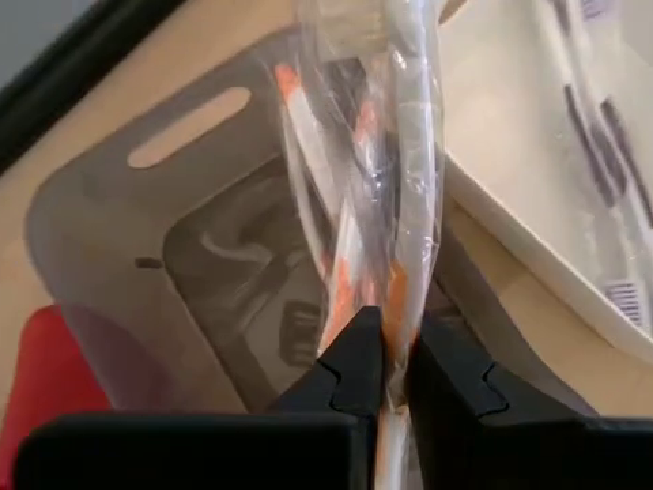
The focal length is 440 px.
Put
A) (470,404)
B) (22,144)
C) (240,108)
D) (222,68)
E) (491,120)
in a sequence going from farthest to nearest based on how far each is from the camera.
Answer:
(22,144) > (491,120) > (240,108) > (222,68) > (470,404)

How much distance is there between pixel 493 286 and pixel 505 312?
1.4cm

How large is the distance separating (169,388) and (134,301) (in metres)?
0.05

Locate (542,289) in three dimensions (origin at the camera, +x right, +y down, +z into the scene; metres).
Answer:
(0.110, 0.023, 0.219)

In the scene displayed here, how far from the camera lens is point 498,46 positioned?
226 mm

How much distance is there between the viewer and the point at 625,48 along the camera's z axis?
0.22 metres

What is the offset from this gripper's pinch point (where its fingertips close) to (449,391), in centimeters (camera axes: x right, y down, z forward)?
(0.3, 0.2, -4.3)

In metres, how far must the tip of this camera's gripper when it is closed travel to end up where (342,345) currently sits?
0.03

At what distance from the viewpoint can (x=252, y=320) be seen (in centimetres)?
23.0

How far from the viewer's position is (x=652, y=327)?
0.20 m

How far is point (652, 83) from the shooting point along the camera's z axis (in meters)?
0.22

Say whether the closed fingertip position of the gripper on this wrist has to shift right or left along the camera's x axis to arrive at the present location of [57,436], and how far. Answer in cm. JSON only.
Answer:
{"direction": "left", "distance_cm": 3.7}

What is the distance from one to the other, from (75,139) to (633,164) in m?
0.29

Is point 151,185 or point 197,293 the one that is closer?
point 151,185

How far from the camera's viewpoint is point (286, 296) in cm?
23.0

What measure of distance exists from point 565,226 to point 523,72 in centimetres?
8.2

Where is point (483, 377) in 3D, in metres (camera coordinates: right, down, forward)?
(0.025, 0.021, 0.068)

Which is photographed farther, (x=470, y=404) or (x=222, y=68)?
(x=222, y=68)

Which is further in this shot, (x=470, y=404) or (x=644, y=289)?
(x=644, y=289)

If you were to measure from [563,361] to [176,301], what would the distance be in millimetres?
201

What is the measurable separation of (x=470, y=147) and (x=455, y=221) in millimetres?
39

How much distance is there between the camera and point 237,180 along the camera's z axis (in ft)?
0.78

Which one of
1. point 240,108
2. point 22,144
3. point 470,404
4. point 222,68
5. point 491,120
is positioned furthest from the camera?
point 22,144

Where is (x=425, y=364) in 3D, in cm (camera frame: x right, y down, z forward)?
(1.8, 2.1, 7.8)

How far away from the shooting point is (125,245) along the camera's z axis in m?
0.22

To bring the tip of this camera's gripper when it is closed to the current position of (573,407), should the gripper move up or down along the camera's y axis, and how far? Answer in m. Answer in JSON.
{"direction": "down", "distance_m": 0.061}

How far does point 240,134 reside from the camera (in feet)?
0.67
